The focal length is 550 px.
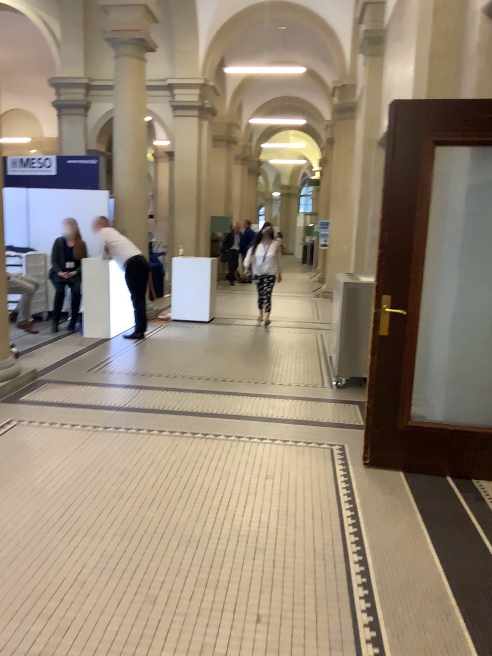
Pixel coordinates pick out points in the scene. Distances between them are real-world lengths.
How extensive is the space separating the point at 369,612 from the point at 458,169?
9.04 feet

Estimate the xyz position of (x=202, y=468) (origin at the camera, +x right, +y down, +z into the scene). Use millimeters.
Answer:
(-258, 897, 3301)

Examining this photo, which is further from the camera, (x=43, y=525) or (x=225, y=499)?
(x=225, y=499)

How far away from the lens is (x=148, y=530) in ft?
8.56

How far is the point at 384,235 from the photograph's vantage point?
124 inches

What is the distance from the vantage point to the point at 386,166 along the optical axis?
3.13 metres

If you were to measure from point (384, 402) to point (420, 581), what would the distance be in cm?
116

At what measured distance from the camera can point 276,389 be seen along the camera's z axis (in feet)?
15.9

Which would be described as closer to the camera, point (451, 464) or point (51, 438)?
point (451, 464)

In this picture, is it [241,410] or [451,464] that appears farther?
[241,410]

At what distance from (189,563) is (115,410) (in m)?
2.15

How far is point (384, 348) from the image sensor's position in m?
3.20

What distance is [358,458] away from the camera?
3.51m

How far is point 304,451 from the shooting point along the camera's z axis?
3658mm

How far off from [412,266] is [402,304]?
0.75 feet

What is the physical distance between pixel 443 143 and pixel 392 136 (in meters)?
0.28

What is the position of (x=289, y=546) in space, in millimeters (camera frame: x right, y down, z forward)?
(206, 1039, 2516)

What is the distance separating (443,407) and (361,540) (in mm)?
1317

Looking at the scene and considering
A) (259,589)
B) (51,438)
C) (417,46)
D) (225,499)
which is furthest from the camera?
(417,46)

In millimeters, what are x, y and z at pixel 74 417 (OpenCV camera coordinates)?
(-1299, 737, 4148)

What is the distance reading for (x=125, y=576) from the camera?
225cm

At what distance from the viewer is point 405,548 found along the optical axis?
251cm

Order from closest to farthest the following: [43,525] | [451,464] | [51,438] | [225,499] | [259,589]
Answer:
1. [259,589]
2. [43,525]
3. [225,499]
4. [451,464]
5. [51,438]
